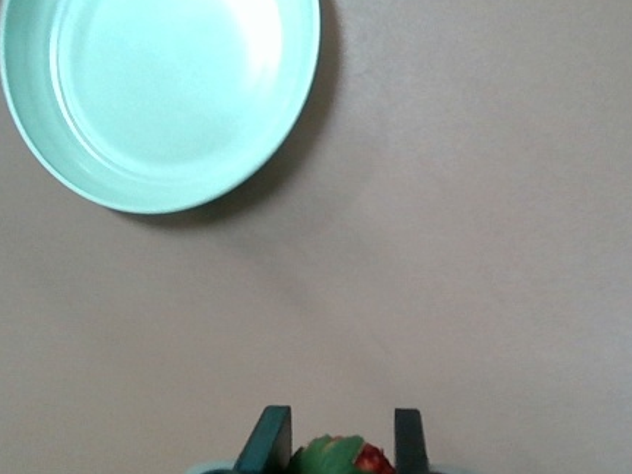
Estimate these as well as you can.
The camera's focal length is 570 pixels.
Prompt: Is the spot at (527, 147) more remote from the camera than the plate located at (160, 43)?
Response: No.

